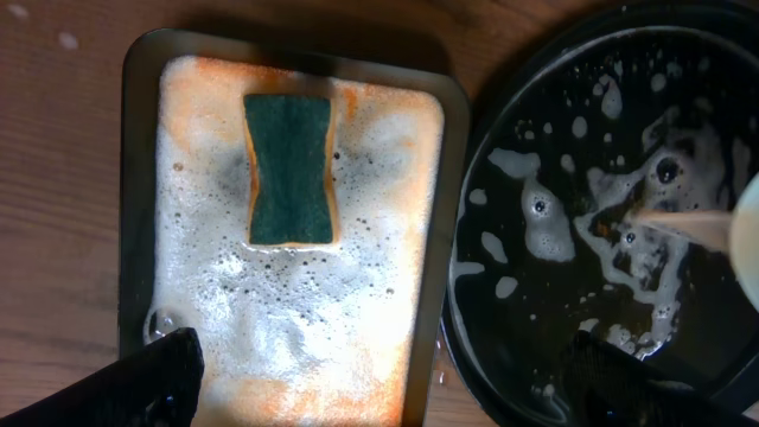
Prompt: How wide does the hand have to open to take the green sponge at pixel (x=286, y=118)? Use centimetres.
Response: ~4.5 cm.

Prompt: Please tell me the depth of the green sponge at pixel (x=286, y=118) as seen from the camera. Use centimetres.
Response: ~21.5 cm.

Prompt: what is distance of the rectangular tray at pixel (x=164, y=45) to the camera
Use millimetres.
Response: ~208 mm.

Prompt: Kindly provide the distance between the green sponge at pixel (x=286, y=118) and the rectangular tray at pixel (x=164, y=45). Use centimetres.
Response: ~7.6 cm.

